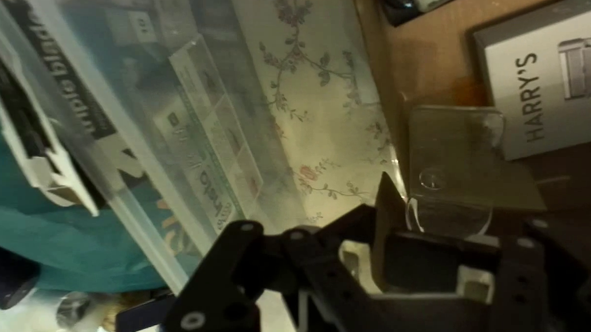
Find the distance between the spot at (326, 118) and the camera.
40.3 centimetres.
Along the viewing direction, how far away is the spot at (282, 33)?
35.5 centimetres.
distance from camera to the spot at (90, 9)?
19.1 centimetres.
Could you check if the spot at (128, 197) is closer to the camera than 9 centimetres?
No.
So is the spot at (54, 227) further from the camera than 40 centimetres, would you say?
No.
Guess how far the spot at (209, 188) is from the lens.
27.8 centimetres.
